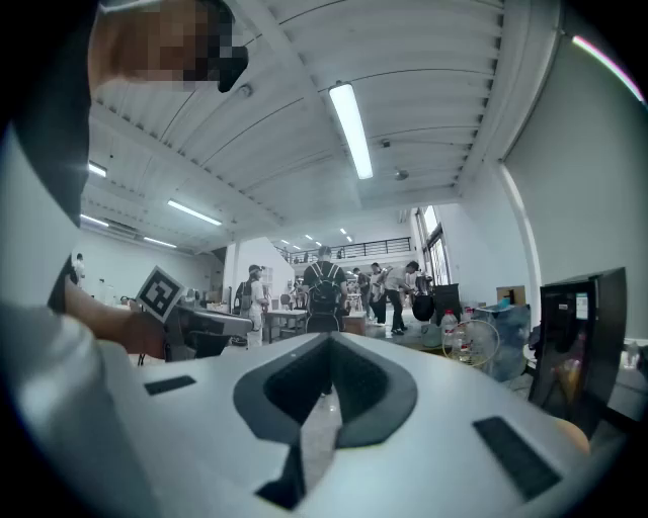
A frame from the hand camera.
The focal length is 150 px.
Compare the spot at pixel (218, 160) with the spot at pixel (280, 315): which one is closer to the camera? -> The spot at pixel (218, 160).
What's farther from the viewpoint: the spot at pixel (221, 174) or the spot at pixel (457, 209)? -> The spot at pixel (457, 209).
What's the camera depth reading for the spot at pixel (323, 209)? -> 325 centimetres.
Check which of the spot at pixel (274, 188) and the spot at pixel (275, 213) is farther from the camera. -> The spot at pixel (275, 213).
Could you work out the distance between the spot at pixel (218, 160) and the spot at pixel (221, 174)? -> 31 centimetres.
